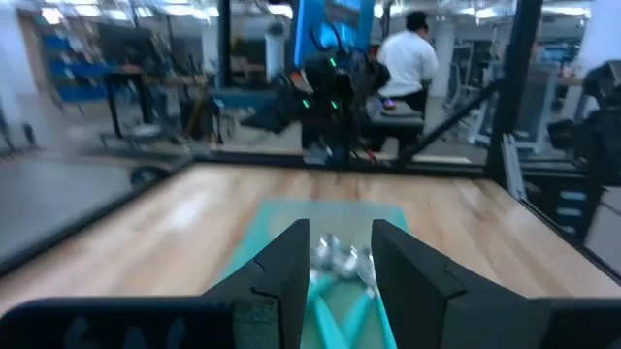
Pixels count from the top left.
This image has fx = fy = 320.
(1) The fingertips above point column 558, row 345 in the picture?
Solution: Yes.
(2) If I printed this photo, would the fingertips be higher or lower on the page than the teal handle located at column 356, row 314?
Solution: In the photo, the fingertips appear higher than the teal handle located at column 356, row 314.
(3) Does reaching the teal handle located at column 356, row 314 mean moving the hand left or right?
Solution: Going by the photo, right.
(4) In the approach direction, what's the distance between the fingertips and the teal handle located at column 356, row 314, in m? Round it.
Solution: 0.14m ahead.
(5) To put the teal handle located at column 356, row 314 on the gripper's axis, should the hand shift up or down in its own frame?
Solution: The gripper should go down.
